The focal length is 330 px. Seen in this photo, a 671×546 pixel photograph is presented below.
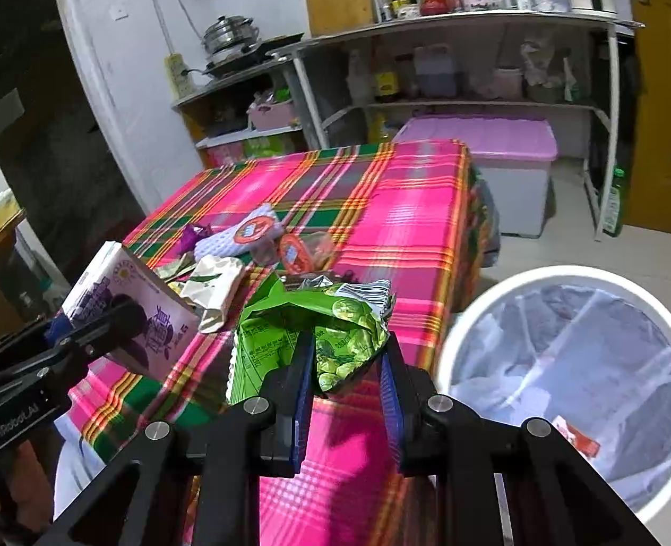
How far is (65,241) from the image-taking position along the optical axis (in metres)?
2.34

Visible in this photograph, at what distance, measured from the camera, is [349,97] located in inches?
49.50

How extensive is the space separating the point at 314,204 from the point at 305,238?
0.09 meters

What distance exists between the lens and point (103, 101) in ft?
3.36

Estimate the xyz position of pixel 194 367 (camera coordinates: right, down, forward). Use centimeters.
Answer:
(-12.5, 8.4, 26.2)

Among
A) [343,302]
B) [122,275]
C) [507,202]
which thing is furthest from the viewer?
[507,202]

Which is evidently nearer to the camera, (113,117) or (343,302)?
(343,302)

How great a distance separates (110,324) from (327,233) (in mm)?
256

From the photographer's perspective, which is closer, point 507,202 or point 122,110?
point 507,202

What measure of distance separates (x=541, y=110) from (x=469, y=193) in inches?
41.33

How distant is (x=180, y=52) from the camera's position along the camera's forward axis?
1.22 metres

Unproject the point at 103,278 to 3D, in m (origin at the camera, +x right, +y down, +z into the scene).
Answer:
(-0.122, 0.004, 0.140)

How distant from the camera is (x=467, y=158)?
1.414ft

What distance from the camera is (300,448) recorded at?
2.91 inches

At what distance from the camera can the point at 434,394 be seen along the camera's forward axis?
0.09 m

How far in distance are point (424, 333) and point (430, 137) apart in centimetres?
93.7

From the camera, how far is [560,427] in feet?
0.86

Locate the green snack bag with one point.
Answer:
(314, 329)
